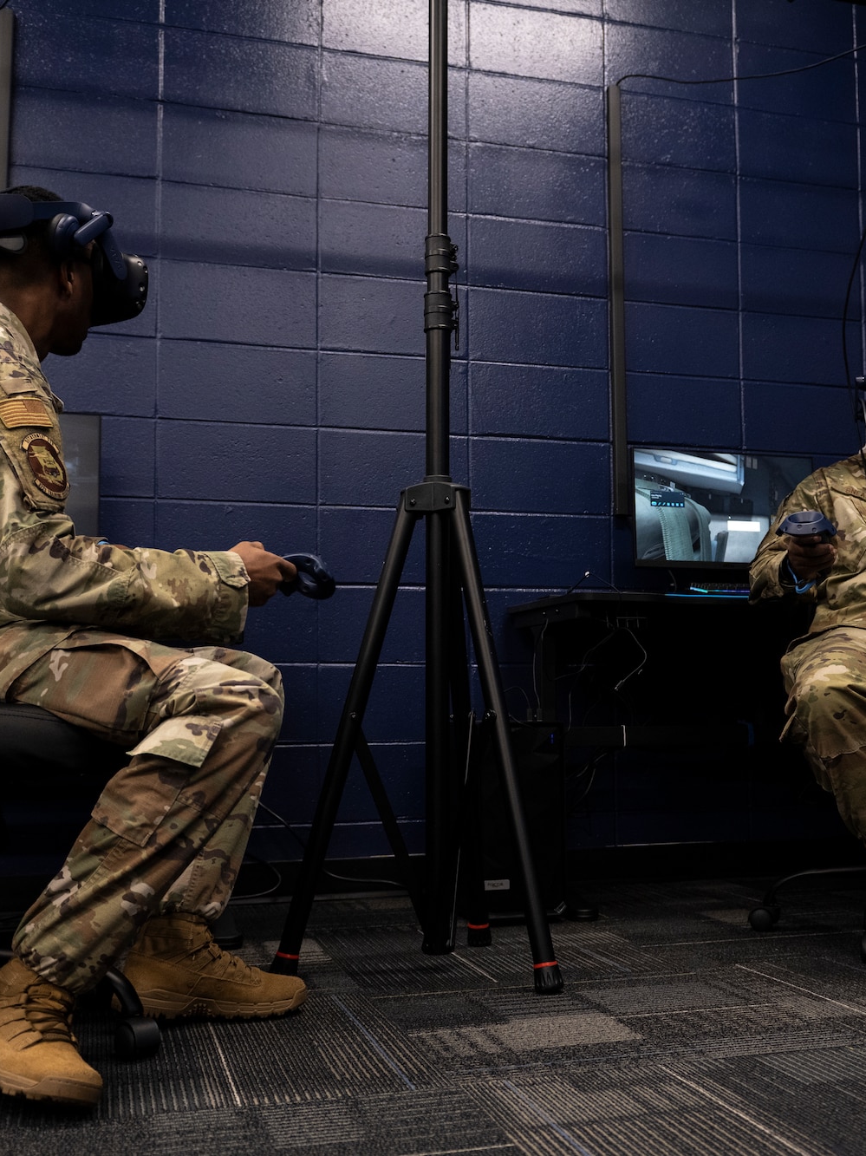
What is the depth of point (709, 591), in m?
2.82
